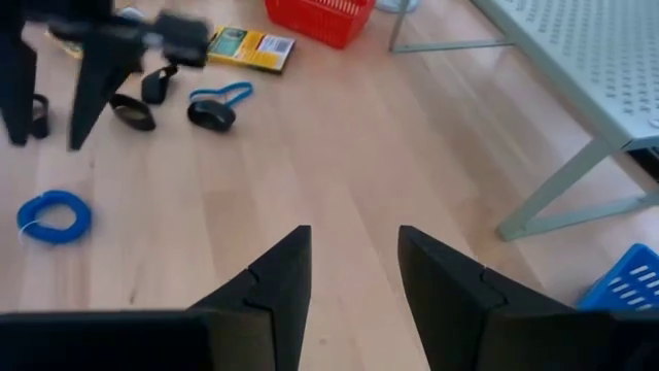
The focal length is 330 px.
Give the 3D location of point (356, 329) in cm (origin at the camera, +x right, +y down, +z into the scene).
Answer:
(2.3, 11.7, 26.9)

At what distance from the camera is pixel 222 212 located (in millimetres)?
312

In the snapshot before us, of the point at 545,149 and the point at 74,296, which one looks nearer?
the point at 74,296

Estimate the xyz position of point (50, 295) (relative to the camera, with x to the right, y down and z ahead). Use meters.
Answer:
(-0.213, 0.085, 0.254)

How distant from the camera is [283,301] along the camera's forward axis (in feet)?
0.212

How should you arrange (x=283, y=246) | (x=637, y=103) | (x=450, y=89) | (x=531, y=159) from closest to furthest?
1. (x=283, y=246)
2. (x=637, y=103)
3. (x=531, y=159)
4. (x=450, y=89)

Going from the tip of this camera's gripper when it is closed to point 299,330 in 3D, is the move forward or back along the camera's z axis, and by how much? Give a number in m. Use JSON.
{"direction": "back", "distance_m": 0.027}

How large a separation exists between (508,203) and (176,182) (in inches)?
13.60

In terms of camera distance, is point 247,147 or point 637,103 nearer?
point 637,103

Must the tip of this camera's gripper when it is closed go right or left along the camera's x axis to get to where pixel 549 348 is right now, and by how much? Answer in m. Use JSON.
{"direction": "right", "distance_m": 0.020}

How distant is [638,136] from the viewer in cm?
21.0

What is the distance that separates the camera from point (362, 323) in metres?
0.272

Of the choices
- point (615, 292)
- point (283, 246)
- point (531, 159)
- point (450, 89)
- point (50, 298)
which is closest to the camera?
point (283, 246)

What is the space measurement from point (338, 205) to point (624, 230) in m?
0.316

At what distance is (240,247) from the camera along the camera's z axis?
11.61 inches

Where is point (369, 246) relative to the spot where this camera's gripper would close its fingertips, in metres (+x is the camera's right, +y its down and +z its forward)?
(0.028, 0.040, 0.202)

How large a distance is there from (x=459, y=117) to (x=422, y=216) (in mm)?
167

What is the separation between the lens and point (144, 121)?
343 millimetres

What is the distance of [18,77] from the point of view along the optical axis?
0.194m

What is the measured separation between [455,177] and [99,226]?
0.355m

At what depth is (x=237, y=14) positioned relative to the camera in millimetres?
497

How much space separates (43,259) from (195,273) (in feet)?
0.396

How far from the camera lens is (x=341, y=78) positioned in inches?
17.48

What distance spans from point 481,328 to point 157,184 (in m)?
0.323

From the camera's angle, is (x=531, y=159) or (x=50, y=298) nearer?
(x=50, y=298)

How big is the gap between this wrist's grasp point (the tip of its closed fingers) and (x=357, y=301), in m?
0.191

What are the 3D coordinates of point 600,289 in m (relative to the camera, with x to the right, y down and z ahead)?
(0.209, 0.081, 0.254)
